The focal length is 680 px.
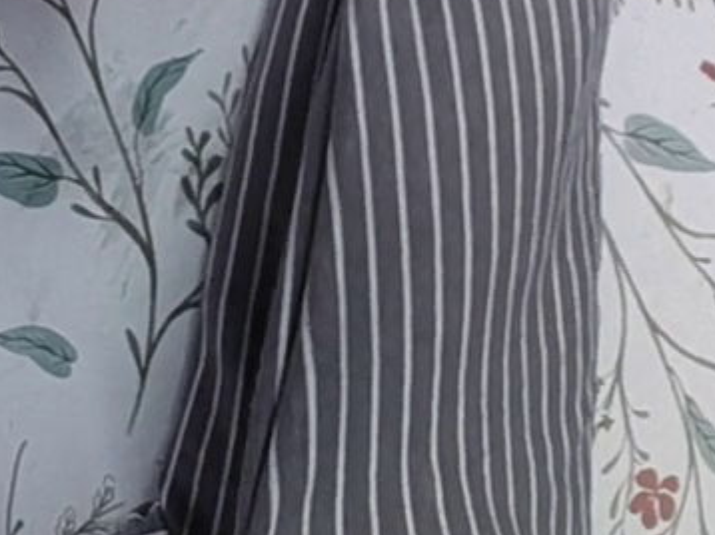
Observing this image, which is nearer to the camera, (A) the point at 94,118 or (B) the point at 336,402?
(B) the point at 336,402

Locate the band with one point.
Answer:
(448, 218)

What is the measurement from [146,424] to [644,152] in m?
0.148

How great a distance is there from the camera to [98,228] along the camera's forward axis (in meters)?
0.160

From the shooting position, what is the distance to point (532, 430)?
134 millimetres

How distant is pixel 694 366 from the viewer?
0.553 ft

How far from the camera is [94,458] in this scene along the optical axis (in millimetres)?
152

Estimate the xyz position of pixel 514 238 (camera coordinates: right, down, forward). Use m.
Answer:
(0.031, -0.006, 0.132)

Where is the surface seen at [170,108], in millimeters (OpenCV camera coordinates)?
(-47, -41, 165)

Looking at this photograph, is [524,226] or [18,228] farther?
[18,228]

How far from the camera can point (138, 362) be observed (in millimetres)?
156

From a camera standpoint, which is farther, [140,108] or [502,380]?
[140,108]

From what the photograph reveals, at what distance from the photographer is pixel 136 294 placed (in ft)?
0.520

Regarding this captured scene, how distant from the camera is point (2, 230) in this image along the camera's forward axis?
157mm

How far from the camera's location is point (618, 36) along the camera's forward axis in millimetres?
180

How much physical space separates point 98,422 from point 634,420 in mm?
135

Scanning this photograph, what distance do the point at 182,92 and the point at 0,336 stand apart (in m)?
0.078

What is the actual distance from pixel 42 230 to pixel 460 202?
0.338 feet
